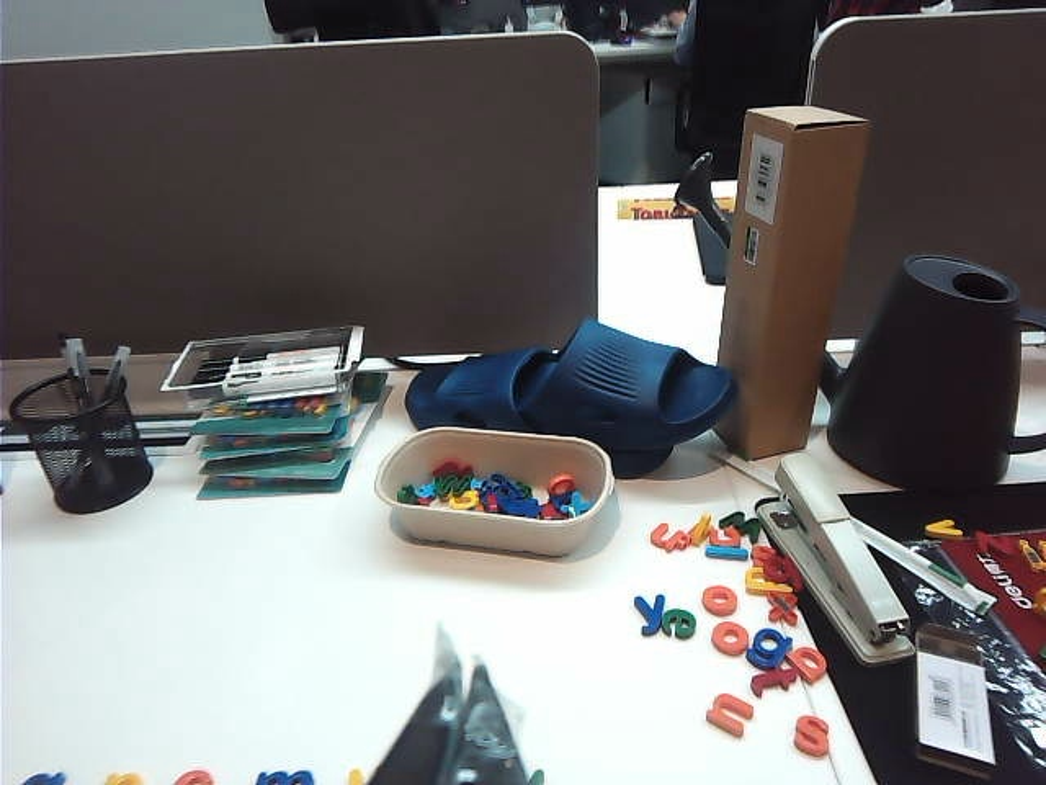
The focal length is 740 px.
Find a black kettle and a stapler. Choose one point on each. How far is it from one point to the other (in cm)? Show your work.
Black kettle: at (924, 396), depth ≈ 61.0 cm
Stapler: at (808, 522), depth ≈ 54.0 cm
Difference in the image plane ≈ 15.0 cm
Depth difference = 61.0 − 54.0 = 7.0 cm
Straight-line distance = √(difference in the image plane² + depth difference²) = √(15.0² + 7.0²) = 16.6 cm
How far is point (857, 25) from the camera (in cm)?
65.1
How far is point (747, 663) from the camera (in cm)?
49.3
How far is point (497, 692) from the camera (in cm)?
48.2
